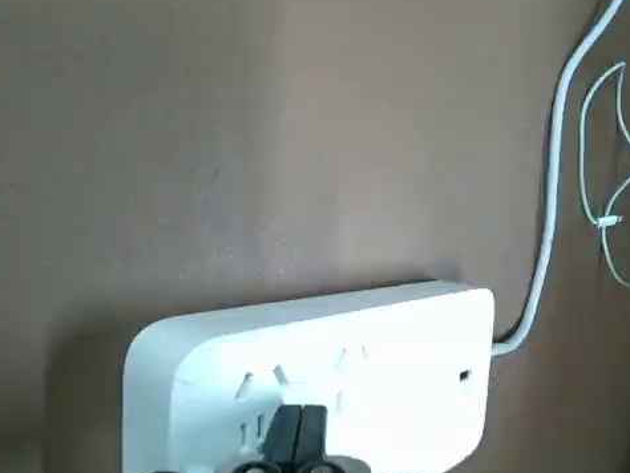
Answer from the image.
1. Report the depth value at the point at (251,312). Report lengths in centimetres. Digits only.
16.8
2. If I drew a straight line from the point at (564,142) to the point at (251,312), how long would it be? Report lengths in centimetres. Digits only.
31.7
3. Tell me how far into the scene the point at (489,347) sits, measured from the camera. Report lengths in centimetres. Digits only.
25.7
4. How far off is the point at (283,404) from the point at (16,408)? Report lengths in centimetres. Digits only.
6.9
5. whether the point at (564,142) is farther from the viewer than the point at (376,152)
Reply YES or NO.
YES
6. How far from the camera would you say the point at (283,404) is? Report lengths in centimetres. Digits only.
14.8
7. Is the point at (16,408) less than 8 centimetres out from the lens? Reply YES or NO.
NO
